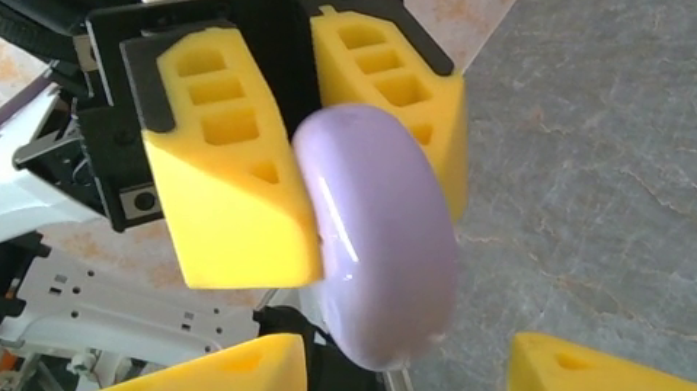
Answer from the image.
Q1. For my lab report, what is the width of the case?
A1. 0.021 m wide.

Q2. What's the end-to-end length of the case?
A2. About 0.044 m.

